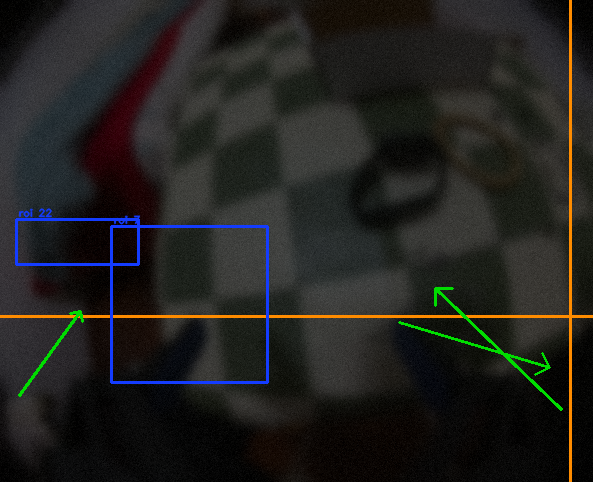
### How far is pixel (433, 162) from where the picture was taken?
13.5 cm.

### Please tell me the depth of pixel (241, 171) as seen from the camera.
19.2 cm.

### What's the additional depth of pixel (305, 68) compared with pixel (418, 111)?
5.3 cm.

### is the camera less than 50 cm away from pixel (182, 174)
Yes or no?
Yes.

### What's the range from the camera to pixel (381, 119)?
15.5 cm.

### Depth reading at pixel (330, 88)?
15.7 cm.

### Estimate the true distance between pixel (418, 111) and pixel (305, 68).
14.0 cm.

